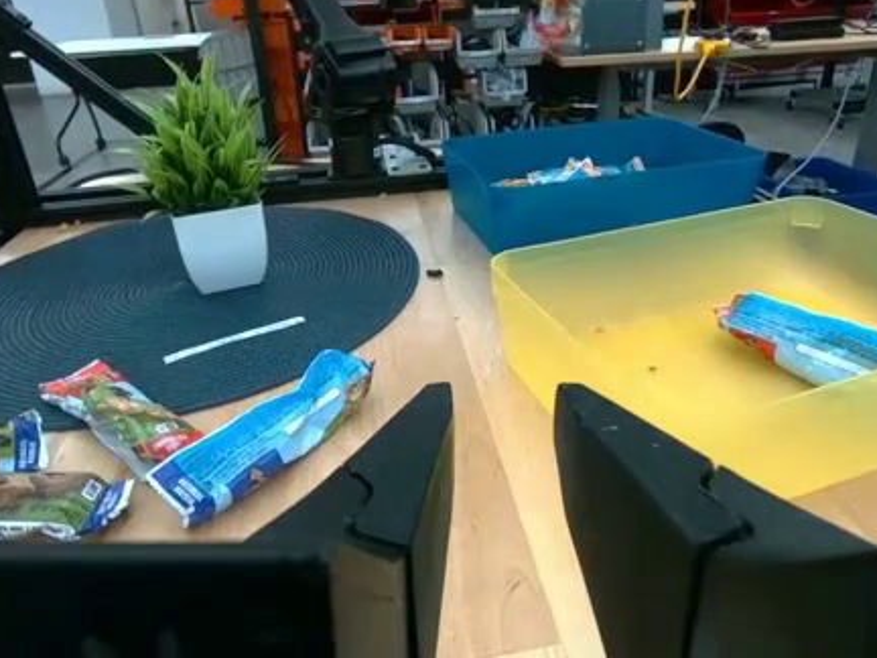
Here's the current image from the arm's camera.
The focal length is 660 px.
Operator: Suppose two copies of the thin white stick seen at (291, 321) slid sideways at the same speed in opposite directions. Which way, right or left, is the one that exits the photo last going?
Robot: right
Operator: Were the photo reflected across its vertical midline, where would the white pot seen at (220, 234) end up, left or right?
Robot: right
